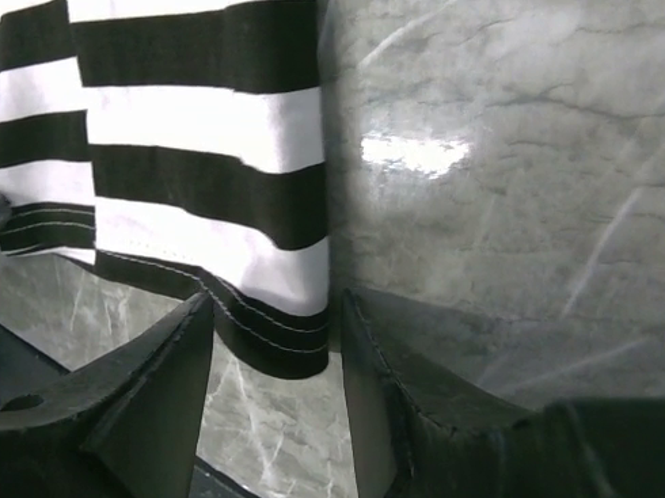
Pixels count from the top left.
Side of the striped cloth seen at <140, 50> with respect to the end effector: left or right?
Left.
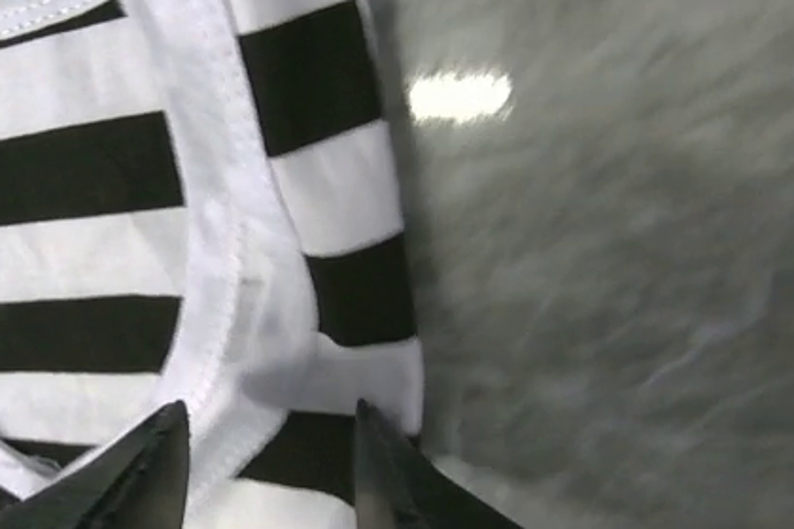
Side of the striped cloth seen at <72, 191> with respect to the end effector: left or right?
Left.
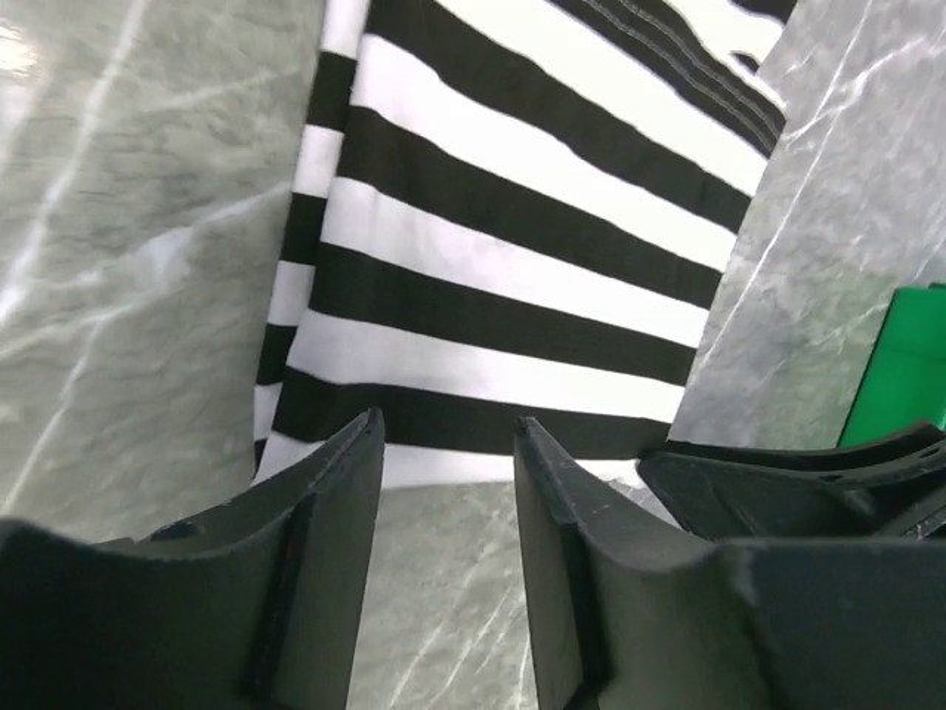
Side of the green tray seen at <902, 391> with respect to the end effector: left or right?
Right.
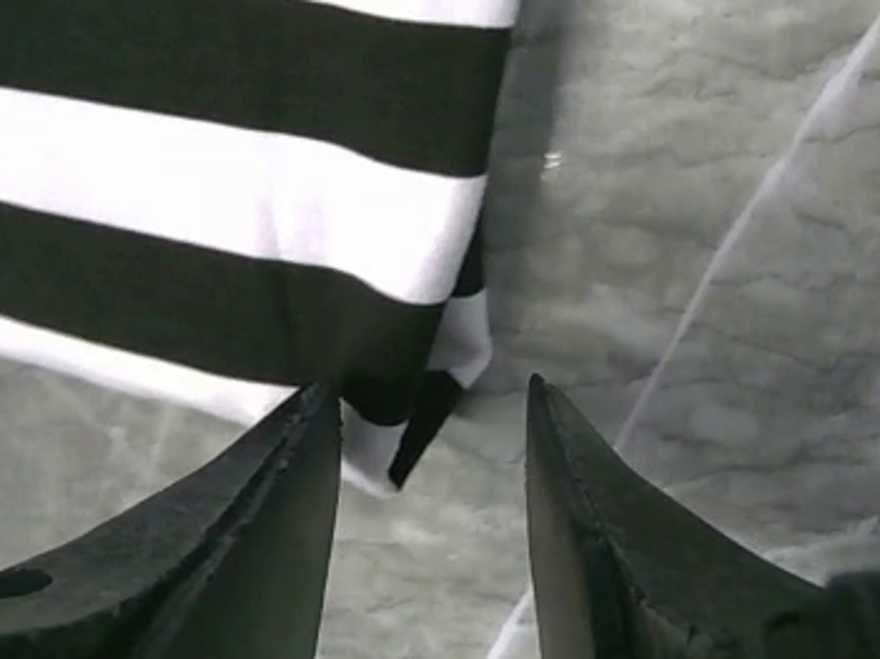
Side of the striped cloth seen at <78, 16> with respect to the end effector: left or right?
Left.
